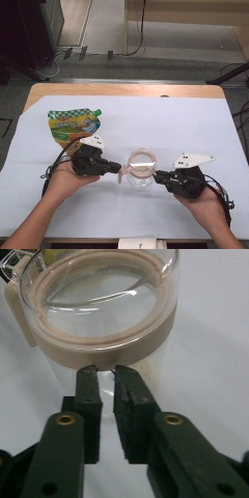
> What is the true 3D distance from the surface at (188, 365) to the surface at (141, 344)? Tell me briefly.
Around 4.0 inches, point to point.
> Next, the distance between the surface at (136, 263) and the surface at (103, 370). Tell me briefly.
It comes to 2.4 inches.
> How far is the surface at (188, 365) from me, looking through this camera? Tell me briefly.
The surface at (188, 365) sits about 7.8 inches away.
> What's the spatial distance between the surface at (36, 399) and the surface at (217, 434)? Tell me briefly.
I'd say 5.5 inches.
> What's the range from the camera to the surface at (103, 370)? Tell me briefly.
Estimated at 4.4 inches.
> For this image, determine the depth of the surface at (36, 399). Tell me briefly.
About 7.3 inches from the camera.
